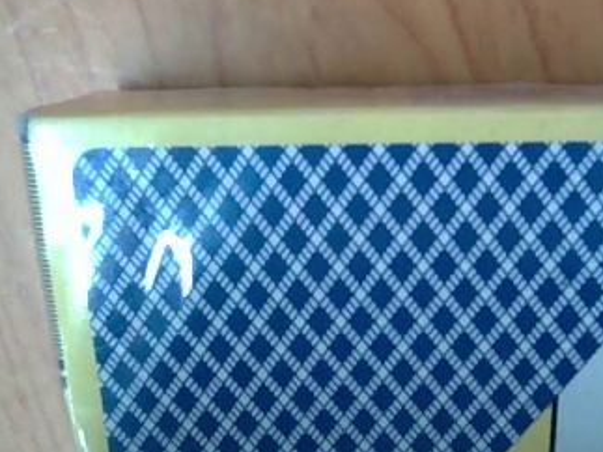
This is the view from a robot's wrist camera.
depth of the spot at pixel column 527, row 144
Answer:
Approximately 0.060 meters.
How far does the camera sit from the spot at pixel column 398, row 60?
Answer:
Approximately 0.081 meters.
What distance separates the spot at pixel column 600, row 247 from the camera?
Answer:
Approximately 0.061 meters.
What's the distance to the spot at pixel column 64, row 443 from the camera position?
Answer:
Approximately 0.101 meters.
